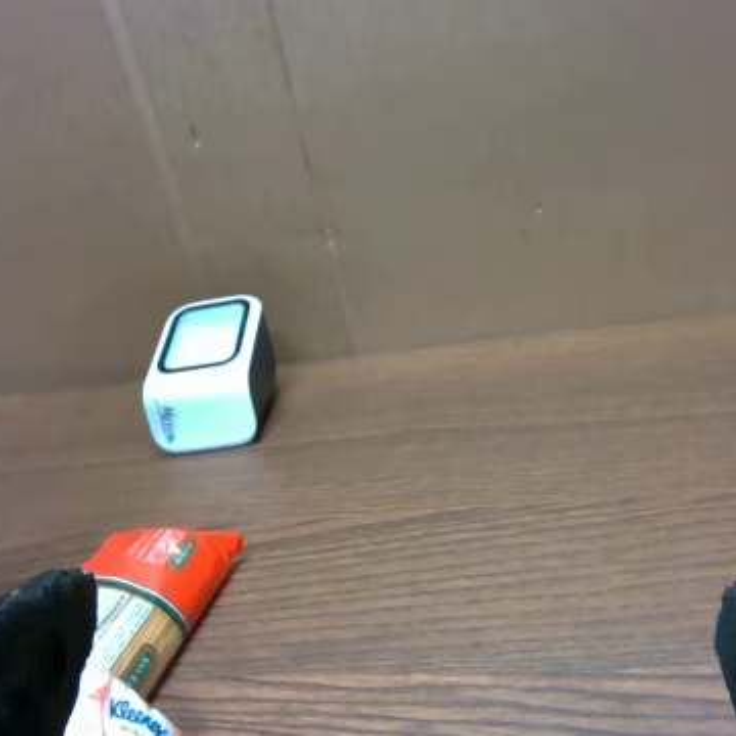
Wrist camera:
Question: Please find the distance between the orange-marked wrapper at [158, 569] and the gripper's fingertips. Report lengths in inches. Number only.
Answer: 12

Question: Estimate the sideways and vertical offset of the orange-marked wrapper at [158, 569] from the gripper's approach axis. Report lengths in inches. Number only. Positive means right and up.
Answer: -5, -7

